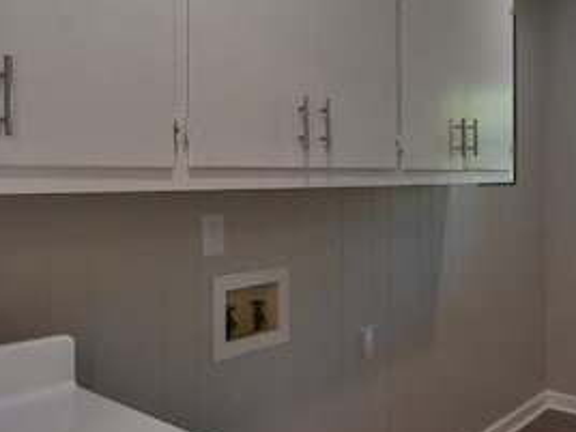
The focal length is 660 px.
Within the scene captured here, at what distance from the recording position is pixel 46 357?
150 centimetres

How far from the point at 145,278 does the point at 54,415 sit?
46 cm

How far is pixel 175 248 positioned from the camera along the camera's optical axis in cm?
187

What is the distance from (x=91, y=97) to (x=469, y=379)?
2.41 meters

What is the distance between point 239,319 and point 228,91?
0.78m

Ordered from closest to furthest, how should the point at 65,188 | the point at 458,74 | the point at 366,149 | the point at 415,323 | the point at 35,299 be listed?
the point at 65,188 < the point at 35,299 < the point at 366,149 < the point at 458,74 < the point at 415,323

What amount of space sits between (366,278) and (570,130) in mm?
1866

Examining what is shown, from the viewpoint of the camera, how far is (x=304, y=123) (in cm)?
174

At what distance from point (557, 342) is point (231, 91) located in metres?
2.95

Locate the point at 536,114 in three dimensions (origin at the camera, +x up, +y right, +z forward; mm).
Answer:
(579, 1425, 3633)

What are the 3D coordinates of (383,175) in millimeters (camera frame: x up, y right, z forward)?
(128, 301, 2021)

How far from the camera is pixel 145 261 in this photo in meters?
1.81

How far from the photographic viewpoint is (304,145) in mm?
1745

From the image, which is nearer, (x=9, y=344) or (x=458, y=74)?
(x=9, y=344)

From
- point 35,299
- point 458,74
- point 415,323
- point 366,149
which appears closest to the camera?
point 35,299

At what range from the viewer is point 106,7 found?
132 cm

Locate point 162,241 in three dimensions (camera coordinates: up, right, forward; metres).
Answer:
(-0.07, -0.33, 1.84)

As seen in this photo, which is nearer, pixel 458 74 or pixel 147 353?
pixel 147 353

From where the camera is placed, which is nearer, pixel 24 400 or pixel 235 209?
pixel 24 400

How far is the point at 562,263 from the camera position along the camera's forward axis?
3680 millimetres

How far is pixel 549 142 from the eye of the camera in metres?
3.70

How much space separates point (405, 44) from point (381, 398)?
136cm

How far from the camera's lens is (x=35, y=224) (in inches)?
63.6
